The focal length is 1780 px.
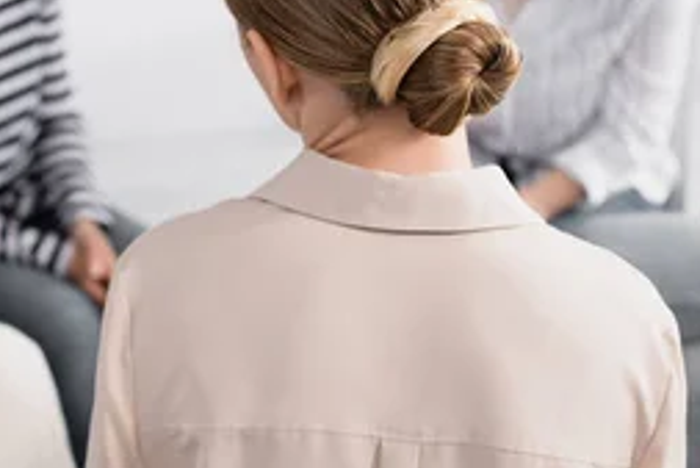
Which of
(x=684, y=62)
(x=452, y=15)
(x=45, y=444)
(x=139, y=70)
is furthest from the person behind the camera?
(x=139, y=70)

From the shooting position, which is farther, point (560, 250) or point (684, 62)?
point (684, 62)

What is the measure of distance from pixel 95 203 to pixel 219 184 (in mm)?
2023

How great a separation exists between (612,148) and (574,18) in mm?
219

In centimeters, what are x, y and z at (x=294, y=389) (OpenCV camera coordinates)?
(-4, 11, 128)

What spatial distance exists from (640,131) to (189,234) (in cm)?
162

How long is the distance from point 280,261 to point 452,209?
0.13 meters

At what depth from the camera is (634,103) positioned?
9.25 ft

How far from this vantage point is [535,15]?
2847mm

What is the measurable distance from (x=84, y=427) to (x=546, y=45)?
0.97 meters

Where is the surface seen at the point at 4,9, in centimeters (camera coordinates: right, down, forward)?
(-54, -35, 277)

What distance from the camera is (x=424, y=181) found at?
128 centimetres

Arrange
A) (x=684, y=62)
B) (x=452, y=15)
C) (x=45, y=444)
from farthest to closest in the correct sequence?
(x=684, y=62) → (x=45, y=444) → (x=452, y=15)

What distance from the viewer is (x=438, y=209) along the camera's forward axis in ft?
4.19

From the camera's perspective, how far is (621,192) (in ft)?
9.39

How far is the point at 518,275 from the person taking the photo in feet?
4.14

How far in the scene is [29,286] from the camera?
8.59 feet

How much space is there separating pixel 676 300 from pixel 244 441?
3.77ft

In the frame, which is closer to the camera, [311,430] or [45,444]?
[311,430]

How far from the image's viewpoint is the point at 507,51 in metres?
1.28

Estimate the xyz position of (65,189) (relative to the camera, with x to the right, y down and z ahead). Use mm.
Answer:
(-455, -71, 2823)

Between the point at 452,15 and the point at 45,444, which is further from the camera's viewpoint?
the point at 45,444

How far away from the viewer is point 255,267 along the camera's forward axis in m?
1.29
